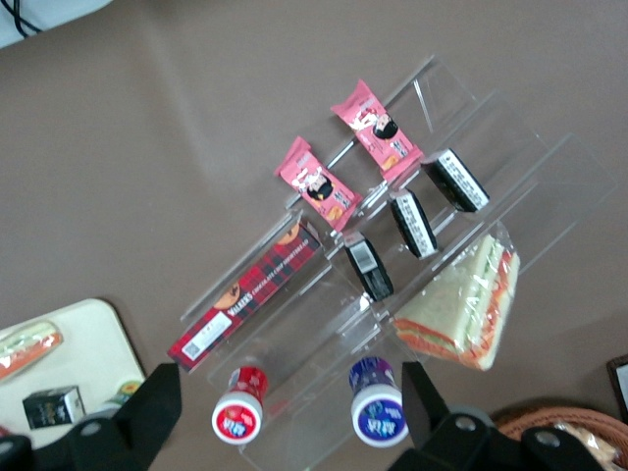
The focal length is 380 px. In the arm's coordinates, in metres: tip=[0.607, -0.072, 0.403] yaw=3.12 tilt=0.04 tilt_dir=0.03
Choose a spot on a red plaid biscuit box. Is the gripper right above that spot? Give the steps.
Red plaid biscuit box: at (285, 259)
Spot straight below the gripper: (321, 247)
Error right in the picture ~ -0.044 m
Error up in the picture ~ -0.013 m
Picture right, in the arm's axes = (cos(yaw), sin(yaw)) = (cos(3.12), sin(3.12)) = (-1.000, 0.022)
Picture up, in the arm's axes = (-sin(yaw), cos(yaw)) = (-0.022, -1.000)
Move = error right * picture right + error up * picture up = -0.044 * (-1.000, 0.022) + (-0.013) * (-0.022, -1.000) = (0.044, 0.012) m
Target = tip + move = (0.607, -0.072) + (0.044, 0.012) = (0.651, -0.060) m
Length of the move = sqrt(0.044**2 + 0.012**2) = 0.046 m
Lined up (within 0.02 m)? 0.046 >= 0.02, so no
